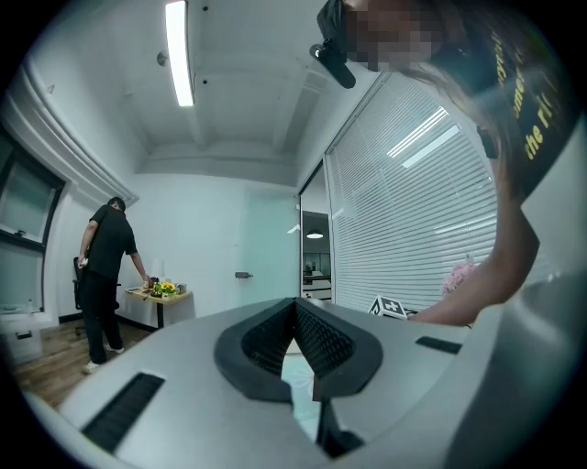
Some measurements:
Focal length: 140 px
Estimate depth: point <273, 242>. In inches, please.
approx. 79.0 in

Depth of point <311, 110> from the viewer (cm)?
approx. 188.6 cm

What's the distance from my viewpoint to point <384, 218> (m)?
approx. 0.721 m

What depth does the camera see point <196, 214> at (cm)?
approx. 183.1 cm

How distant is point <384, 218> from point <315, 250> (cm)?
approx. 167.3 cm

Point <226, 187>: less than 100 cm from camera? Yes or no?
no

